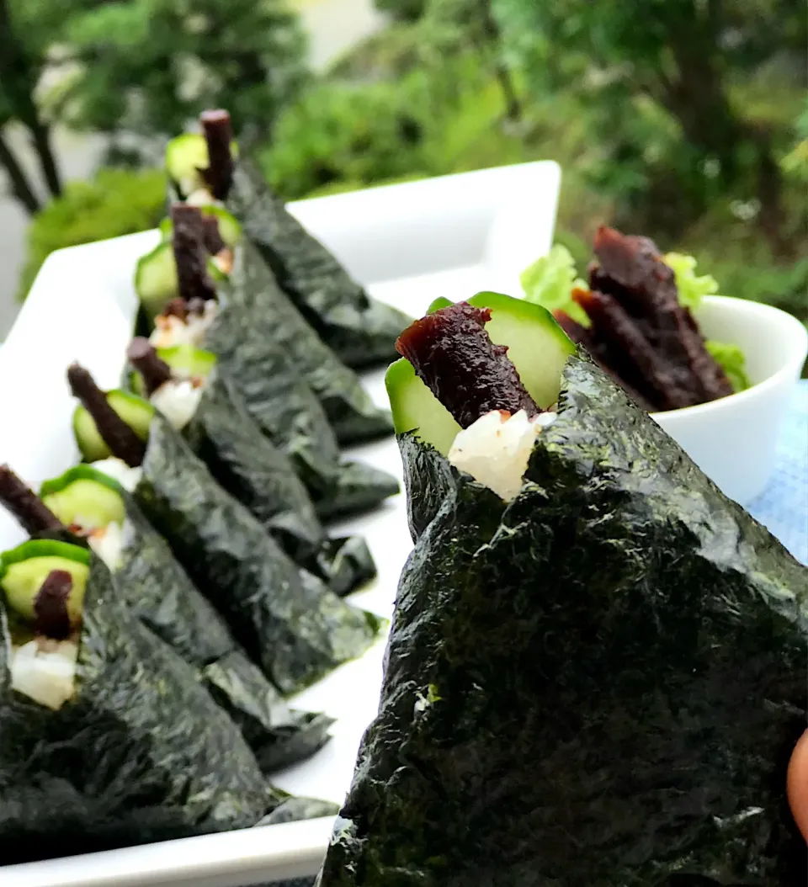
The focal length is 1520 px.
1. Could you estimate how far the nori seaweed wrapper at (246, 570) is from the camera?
about 16.6 in
